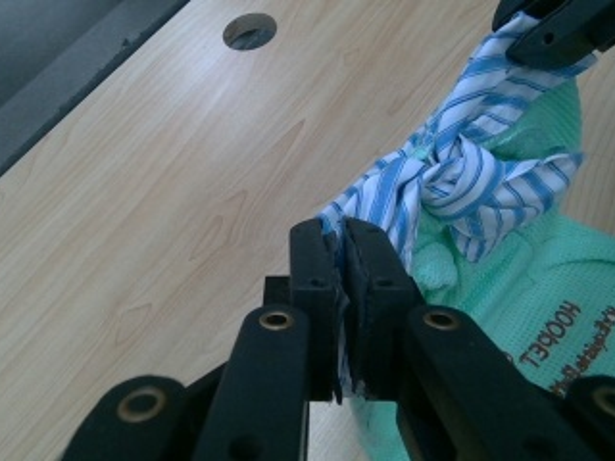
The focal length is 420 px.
the knot at (450, 179) distance from lens (centimeters): 10
dist the knot at (450, 179) to pixel (50, 212) (centimeters): 30
camera range to pixel (333, 123) (centimeters): 31
pixel (562, 127) observed depth (centimeters): 13
pixel (225, 154) ↔ pixel (333, 123) distance (centimeters): 8
pixel (225, 154) distance to camera (centimeters): 31
pixel (562, 127) / pixel (358, 93) distance (centimeters): 20
